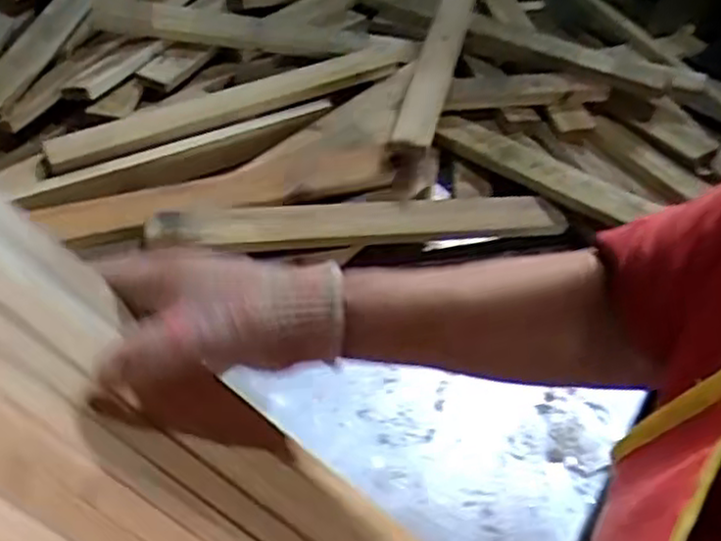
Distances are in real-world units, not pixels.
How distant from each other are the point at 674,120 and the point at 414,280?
79.8cm

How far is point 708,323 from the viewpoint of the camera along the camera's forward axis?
0.325 m

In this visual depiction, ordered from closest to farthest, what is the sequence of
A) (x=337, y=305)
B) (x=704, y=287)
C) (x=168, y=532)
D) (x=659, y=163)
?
(x=704, y=287) → (x=168, y=532) → (x=337, y=305) → (x=659, y=163)

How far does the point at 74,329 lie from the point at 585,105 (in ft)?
2.871

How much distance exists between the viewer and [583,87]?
1062mm

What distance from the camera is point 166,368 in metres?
0.381

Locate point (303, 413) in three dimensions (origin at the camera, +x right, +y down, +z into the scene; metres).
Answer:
(-0.057, 0.142, 0.723)

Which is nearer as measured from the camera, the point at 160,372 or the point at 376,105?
the point at 160,372

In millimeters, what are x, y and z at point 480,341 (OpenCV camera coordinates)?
(73, 43, 442)

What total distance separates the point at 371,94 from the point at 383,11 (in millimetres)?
240

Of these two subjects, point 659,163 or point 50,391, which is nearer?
point 50,391

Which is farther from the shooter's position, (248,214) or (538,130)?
(538,130)

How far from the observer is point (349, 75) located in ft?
3.542

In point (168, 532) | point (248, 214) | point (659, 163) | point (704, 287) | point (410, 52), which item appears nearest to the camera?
point (704, 287)

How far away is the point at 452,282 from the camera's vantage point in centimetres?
43.5

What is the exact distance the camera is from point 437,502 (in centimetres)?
67.2

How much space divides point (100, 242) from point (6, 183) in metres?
0.188

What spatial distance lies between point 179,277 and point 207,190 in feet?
1.551

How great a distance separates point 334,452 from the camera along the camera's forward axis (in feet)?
2.300

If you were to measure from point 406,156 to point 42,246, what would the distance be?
0.610 metres

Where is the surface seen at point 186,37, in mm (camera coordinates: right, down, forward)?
(-271, -362, 1127)

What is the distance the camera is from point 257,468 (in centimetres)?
44.4

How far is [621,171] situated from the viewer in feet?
3.202
